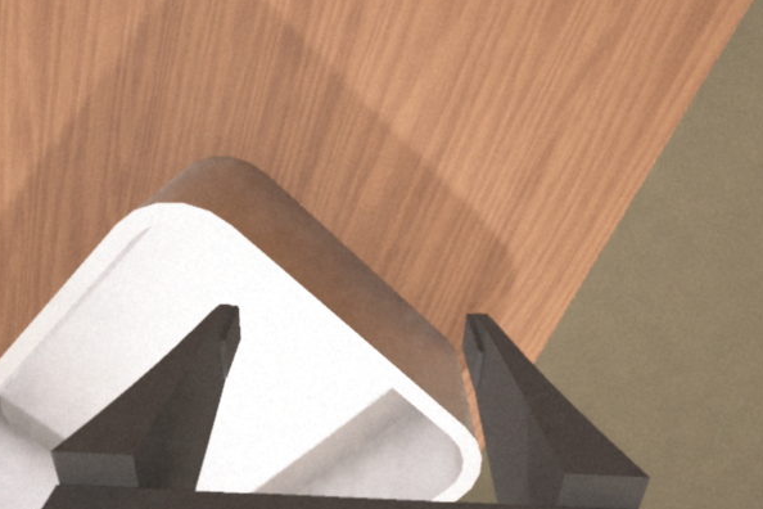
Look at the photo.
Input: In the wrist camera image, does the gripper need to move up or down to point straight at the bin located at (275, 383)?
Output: down
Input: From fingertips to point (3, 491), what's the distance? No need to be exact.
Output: 283 mm
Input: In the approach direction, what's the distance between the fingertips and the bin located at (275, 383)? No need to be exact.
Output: 117 mm
